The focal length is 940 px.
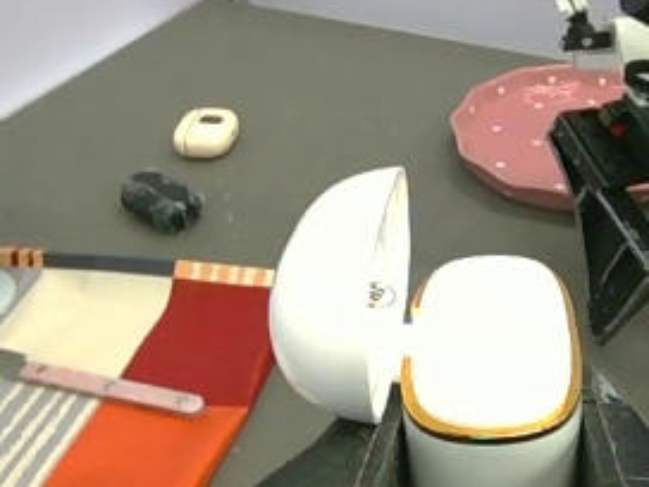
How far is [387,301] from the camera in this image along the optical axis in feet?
0.424

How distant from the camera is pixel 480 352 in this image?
0.381 ft

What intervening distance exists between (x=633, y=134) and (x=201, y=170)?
37.1 centimetres

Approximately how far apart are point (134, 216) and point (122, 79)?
0.231m

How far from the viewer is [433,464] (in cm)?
11.1

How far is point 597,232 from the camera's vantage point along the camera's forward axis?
478 millimetres

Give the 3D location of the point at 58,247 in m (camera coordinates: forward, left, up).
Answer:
(0.683, 0.180, -0.003)

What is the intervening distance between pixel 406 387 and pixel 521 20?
33.07 inches

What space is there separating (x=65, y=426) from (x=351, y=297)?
1.490ft

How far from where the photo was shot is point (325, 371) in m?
0.113

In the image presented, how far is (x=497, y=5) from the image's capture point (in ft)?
2.976

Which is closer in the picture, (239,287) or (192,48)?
(239,287)

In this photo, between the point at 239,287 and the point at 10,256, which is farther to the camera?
the point at 10,256

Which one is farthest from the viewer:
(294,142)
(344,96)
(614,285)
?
(344,96)

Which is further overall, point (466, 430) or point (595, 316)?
point (595, 316)

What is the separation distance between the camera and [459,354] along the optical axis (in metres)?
0.116

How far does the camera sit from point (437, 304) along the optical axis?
12.4 centimetres

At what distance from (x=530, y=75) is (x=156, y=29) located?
401 mm

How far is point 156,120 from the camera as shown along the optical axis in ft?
2.681

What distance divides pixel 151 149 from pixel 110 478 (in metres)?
0.342

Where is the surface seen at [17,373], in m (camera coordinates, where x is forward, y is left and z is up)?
(0.578, 0.175, -0.076)

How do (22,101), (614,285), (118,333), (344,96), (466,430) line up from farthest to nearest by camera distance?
(22,101)
(344,96)
(118,333)
(614,285)
(466,430)

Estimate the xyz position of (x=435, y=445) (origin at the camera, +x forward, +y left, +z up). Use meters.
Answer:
(0.110, -0.013, -0.024)
